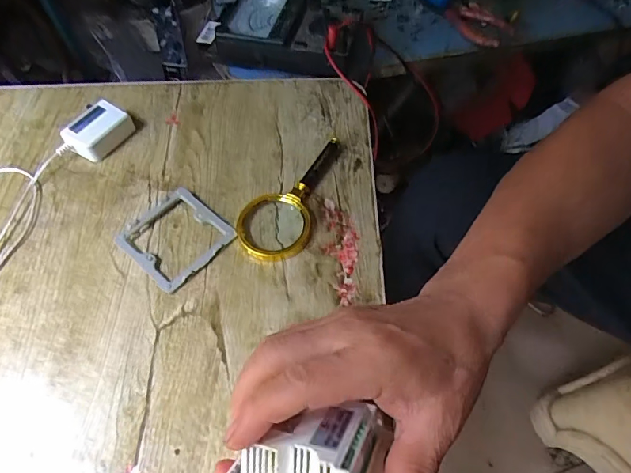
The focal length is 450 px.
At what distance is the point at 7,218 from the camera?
444 millimetres

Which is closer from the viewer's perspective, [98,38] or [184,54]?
[98,38]

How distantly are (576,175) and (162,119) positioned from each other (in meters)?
0.42

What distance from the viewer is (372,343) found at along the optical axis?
23.3 cm

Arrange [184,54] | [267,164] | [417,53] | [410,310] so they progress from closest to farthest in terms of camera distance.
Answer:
1. [410,310]
2. [267,164]
3. [417,53]
4. [184,54]

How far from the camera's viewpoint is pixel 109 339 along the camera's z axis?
37.1cm

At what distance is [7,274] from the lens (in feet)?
1.34

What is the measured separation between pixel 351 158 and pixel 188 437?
0.30 m

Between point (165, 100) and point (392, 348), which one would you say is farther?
point (165, 100)

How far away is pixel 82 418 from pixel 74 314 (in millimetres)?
90

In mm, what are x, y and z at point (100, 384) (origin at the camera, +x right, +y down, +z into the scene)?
(-170, 117, 352)

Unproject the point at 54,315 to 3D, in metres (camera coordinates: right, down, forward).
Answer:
(-0.226, 0.068, 0.385)

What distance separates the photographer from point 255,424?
22.0 cm

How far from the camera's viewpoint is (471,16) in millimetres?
633

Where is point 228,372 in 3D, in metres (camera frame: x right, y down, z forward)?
(-0.069, 0.109, 0.355)

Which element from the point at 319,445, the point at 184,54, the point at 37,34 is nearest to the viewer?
the point at 319,445

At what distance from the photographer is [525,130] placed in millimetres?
936

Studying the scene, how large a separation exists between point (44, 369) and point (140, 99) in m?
0.32

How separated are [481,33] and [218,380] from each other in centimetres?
55.4

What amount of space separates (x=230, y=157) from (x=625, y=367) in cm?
66.4

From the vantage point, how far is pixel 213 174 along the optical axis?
46.8cm

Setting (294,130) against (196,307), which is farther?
(294,130)

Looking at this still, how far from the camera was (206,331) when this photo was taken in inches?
14.70
